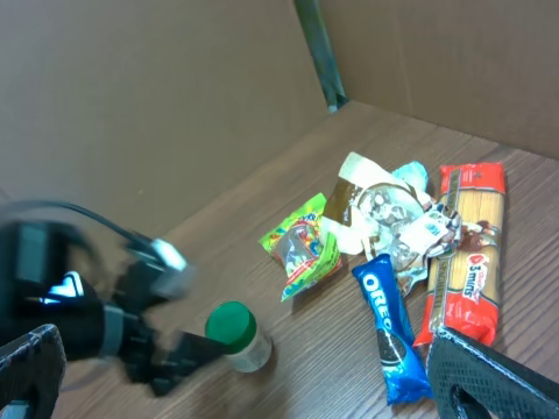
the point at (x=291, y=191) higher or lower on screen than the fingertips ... Higher.
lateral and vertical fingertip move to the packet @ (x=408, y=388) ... Right by 174 mm, then down by 270 mm.
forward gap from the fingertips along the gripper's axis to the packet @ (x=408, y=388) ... 213 mm.
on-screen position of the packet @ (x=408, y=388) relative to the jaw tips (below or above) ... Below.
